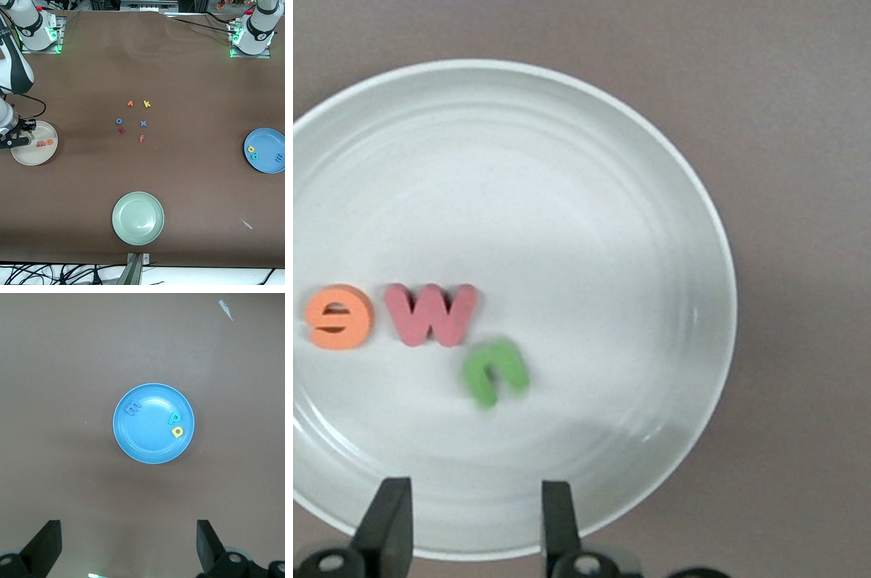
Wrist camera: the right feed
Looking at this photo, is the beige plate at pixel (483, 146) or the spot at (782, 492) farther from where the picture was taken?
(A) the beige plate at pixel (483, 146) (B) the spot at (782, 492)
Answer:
B
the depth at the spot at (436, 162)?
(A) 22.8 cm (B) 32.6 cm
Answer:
A
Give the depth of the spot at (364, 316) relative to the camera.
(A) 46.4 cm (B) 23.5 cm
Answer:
B
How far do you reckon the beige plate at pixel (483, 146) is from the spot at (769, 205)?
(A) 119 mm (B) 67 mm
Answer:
A
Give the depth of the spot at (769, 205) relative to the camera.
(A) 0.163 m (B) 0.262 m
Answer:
B
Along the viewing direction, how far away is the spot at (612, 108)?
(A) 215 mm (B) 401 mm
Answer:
A
